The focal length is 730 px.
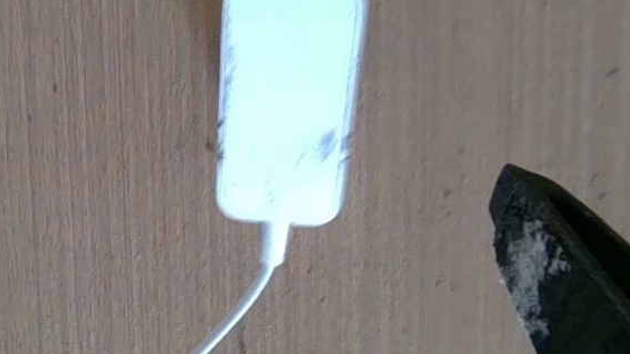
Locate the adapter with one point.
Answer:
[292,97]

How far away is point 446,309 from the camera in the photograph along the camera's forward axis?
0.232 meters

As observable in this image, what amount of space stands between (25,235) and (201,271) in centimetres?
6.1

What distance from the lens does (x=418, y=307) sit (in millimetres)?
232

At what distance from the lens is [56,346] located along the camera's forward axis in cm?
23.1

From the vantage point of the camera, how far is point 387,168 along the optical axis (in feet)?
0.753

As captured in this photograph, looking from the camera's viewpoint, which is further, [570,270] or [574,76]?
[574,76]

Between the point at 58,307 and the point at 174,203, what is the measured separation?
53mm

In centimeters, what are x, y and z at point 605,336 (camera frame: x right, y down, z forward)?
(3.7, 2.1, 10.1)

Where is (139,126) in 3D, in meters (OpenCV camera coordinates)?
(-0.056, -0.016, 0.228)

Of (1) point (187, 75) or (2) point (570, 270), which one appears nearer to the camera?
(2) point (570, 270)

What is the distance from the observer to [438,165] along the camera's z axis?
23.0 cm

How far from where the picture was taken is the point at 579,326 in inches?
4.24

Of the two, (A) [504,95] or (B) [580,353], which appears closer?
(B) [580,353]

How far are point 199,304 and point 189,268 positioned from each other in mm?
12

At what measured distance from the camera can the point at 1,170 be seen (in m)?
0.228

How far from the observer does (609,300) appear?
10.1 cm

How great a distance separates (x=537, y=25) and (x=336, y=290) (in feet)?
0.319
